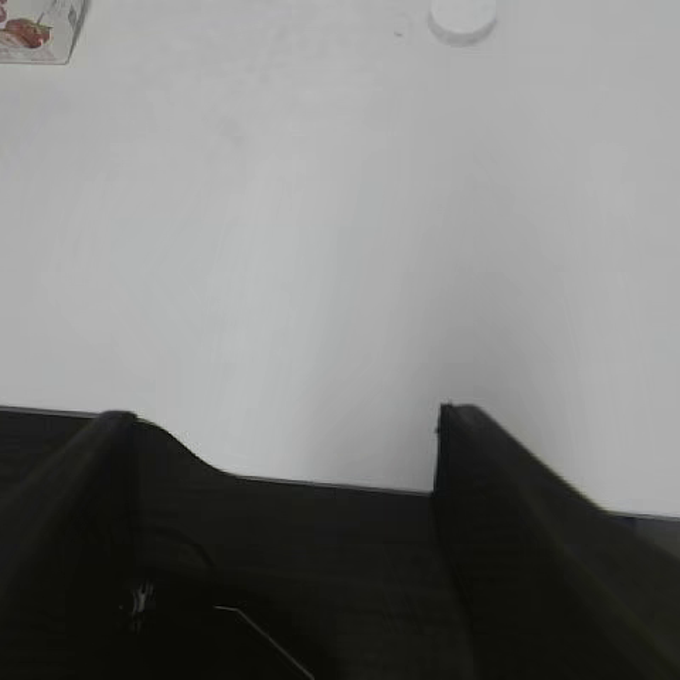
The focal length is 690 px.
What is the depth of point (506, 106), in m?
0.393
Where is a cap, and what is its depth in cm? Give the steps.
Pixel: (463, 21)
Endpoints: (428, 23), (495, 23)
Size in the image = 495 - 428 = 67 px
True size ≈ 3.8 cm
Depth = focal length × true size / size in the image = 690 × 3.8 / 67 = 39.1 cm
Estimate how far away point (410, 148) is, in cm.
39.0
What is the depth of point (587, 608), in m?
0.068
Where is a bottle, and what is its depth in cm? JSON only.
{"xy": [20, 33], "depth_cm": 40.5}
